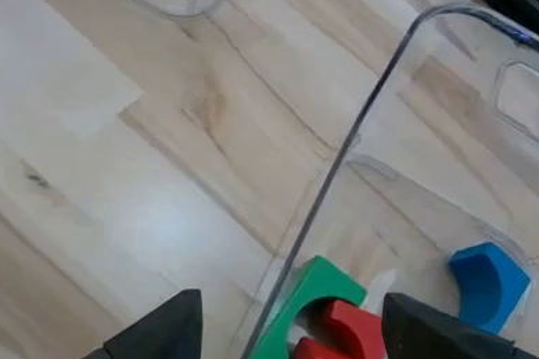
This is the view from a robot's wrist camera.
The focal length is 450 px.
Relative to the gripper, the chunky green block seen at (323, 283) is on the right.
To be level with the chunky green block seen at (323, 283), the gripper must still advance 89mm.
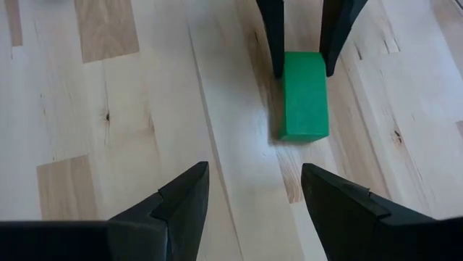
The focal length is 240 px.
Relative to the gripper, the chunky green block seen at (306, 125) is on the right.
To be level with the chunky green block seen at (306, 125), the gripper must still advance 53mm.
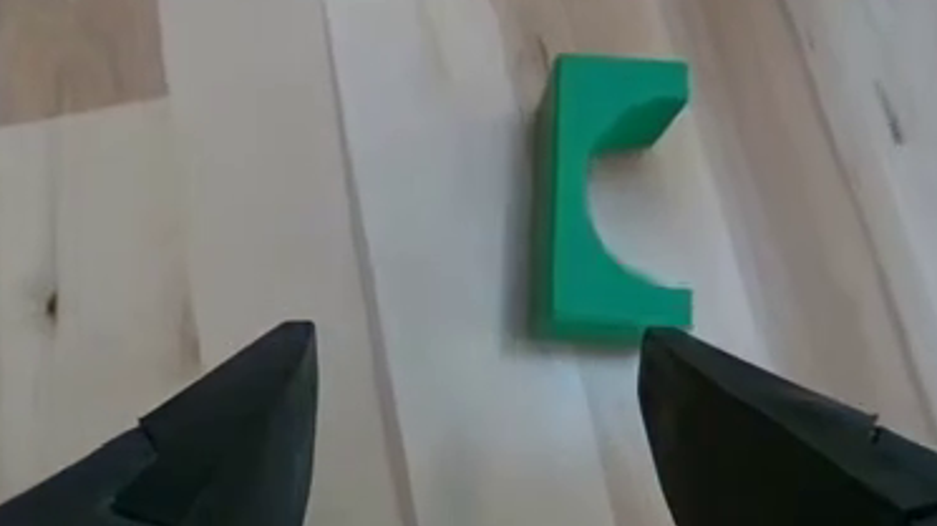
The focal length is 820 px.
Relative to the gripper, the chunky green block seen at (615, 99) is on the right.
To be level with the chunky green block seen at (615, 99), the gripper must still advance 80mm.
